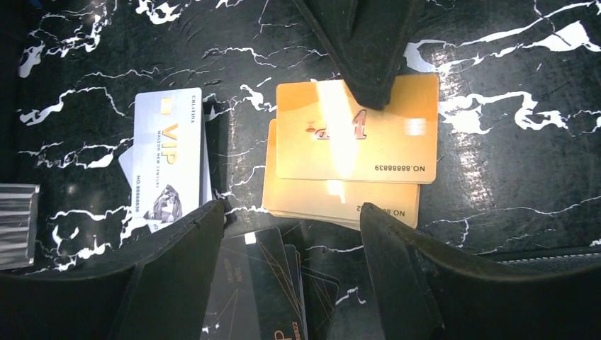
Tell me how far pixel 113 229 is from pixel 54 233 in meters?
0.07

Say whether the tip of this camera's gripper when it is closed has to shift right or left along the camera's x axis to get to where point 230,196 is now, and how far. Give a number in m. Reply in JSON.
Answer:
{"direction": "left", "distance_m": 0.041}

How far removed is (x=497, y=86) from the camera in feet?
0.54

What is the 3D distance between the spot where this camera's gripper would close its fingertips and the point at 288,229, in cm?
5.0

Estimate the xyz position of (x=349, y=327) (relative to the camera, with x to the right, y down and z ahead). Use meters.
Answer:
(0.033, 0.092, 0.182)

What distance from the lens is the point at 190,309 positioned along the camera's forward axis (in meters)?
0.10

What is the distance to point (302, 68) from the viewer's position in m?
0.20

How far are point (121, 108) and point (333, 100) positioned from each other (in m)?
0.17

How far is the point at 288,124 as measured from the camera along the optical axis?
17.9cm

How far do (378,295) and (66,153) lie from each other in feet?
0.89

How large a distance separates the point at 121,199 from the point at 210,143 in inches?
3.49

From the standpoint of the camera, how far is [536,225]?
15.7 centimetres

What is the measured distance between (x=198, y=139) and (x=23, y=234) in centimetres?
17.4

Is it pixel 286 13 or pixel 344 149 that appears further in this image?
pixel 286 13

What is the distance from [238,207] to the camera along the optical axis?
8.13 inches

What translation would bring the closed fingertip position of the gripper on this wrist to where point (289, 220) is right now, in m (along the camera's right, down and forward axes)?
(-0.001, 0.013, 0.046)

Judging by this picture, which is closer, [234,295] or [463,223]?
[463,223]

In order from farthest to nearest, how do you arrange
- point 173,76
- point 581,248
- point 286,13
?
point 173,76, point 286,13, point 581,248

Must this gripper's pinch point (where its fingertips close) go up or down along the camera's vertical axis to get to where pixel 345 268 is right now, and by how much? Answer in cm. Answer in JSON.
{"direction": "down", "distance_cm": 4.0}

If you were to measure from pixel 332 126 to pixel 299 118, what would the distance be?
2.0 cm

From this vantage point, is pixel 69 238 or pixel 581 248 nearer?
pixel 581 248

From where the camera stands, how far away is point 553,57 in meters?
0.16

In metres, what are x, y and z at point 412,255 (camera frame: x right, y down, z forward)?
(0.032, 0.023, 0.084)

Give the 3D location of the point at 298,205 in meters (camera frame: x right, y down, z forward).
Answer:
(0.002, 0.018, 0.176)

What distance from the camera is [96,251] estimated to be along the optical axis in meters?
0.24

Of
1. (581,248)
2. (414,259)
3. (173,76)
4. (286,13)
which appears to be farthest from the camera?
(173,76)

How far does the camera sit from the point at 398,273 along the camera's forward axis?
94 millimetres
